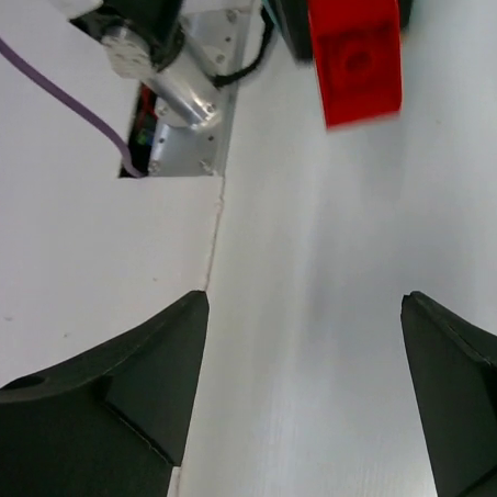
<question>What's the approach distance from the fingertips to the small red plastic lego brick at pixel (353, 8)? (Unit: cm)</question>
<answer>8.5 centimetres ahead.</answer>
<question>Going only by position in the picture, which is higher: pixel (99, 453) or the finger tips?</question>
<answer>In the picture, the finger tips appear higher than pixel (99, 453).</answer>
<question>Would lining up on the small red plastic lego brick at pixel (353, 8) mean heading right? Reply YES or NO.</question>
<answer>YES</answer>
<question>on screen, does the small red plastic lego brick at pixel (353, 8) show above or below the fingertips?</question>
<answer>In the frame, the small red plastic lego brick at pixel (353, 8) is above the fingertips.</answer>
